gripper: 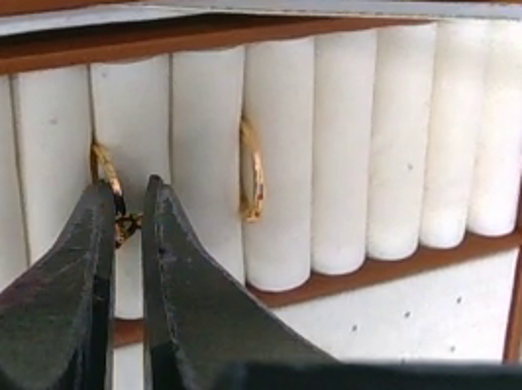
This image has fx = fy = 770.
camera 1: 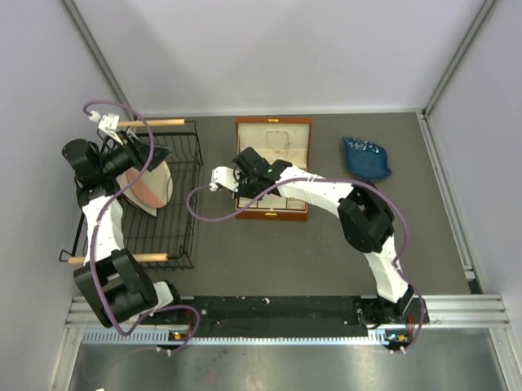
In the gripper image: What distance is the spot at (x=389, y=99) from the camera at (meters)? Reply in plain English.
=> The distance from the camera to the spot at (x=389, y=99) is 0.166 metres.
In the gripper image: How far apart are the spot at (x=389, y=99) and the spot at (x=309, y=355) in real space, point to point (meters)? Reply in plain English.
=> Measured in 3D, the distance from the spot at (x=389, y=99) to the spot at (x=309, y=355) is 0.097 metres.
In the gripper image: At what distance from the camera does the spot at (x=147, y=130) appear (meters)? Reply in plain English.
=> The spot at (x=147, y=130) appears at a camera distance of 0.143 metres.
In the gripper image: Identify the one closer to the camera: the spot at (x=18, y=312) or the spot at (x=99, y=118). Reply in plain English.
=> Comparing how far the spot at (x=18, y=312) and the spot at (x=99, y=118) are from the camera, the nearer is the spot at (x=18, y=312).
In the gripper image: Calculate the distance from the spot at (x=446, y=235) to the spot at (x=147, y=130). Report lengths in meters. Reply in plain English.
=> Measured in 3D, the distance from the spot at (x=446, y=235) to the spot at (x=147, y=130) is 0.081 metres.
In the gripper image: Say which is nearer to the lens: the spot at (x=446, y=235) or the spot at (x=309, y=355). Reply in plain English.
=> Of the spot at (x=446, y=235) and the spot at (x=309, y=355), the camera is closer to the spot at (x=309, y=355).
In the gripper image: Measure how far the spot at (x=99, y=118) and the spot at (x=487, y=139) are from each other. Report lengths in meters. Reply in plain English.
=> The distance of the spot at (x=99, y=118) from the spot at (x=487, y=139) is about 0.092 metres.
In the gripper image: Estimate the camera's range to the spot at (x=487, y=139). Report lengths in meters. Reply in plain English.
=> Along the camera's viewing axis, the spot at (x=487, y=139) is 0.183 metres out.
